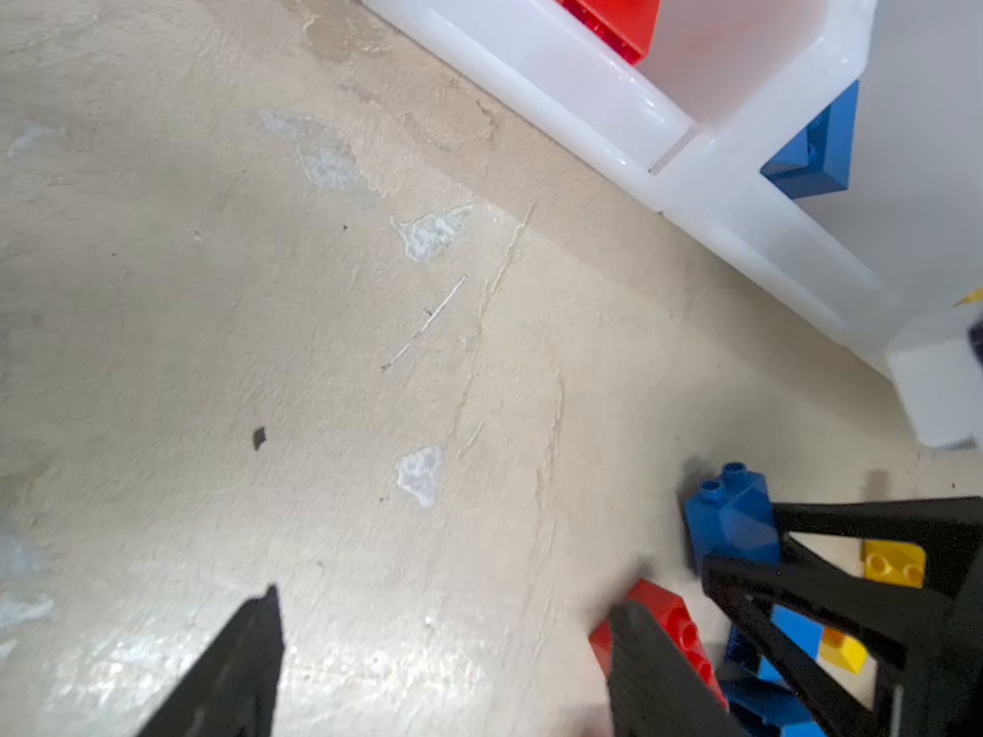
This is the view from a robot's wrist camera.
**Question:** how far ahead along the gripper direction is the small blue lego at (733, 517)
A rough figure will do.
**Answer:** 11 cm

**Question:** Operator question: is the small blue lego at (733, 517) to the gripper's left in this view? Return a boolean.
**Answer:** false

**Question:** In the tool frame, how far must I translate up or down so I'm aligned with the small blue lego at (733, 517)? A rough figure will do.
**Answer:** down: 9 cm

